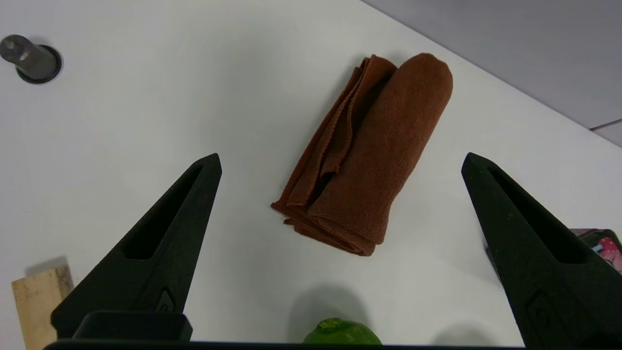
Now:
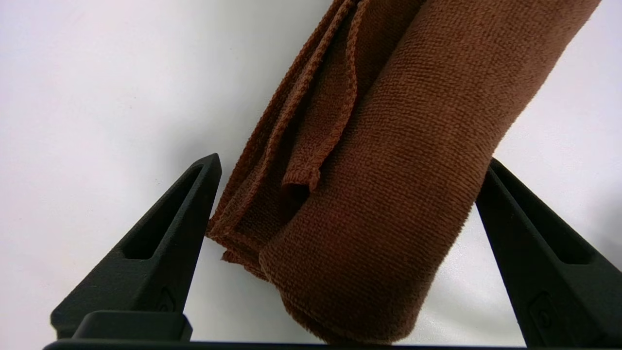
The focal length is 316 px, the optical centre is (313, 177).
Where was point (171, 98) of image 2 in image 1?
[246, 145]
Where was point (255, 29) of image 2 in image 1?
[290, 111]
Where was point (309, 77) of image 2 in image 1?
[324, 132]
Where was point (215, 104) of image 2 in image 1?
[270, 148]
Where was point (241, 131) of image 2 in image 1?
[284, 162]
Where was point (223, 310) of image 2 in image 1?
[275, 262]
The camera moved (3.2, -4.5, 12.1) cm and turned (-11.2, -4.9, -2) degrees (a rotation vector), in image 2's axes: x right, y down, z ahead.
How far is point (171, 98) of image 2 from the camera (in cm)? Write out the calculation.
Match in image 1: (246, 145)
Lens distortion: small
Corrected for the turn = (246, 145) rotated by (11.2, 4.9, 2) degrees = (274, 79)
Shift in x = 274 - 171 = 103 px
Pixels from centre = 274 - 313 = -39 px
Depth = (focal length × move right - pixels from centre × move ahead) / shift = (316 × 3.2 - (-39) × 12.1) / 103 = (1011.2 - (-471.9)) / 103 = 1483.1 / 103 = 14.4 cm
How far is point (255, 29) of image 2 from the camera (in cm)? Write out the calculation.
Match in image 1: (290, 111)
Lens distortion: small
Corrected for the turn = (290, 111) rotated by (11.2, 4.9, 2) degrees = (320, 43)
Shift in x = 320 - 255 = 65 px
Pixels from centre = 320 - 313 = 7 px
Depth = (focal length × move right - pixels from centre × move ahead) / shift = (316 × 3.2 - 7 × 12.1) / 65 = (1011.2 - 84.7) / 65 = 926.5 / 65 = 14.3 cm
